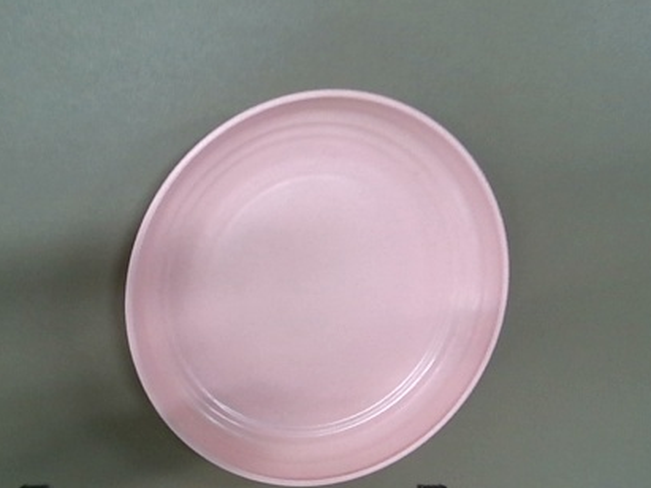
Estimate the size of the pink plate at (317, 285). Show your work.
Actual size ≈ 19.9 cm
Edge pixels: (317, 91), (317, 485)
Size in the image = 485 − 91 = 394 px
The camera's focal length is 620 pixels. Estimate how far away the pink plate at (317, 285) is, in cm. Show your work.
Depth = focal length × actual size / size in the image = 620 × 19.9 / 394 = 31.3 cm
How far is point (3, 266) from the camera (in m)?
0.278
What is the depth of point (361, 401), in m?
0.337
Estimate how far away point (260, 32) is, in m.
0.291
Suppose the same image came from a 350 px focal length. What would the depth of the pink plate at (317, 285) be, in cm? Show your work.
Depth = focal length × actual size / size in the image = 350 × 19.9 / 394 = 17.7 cm
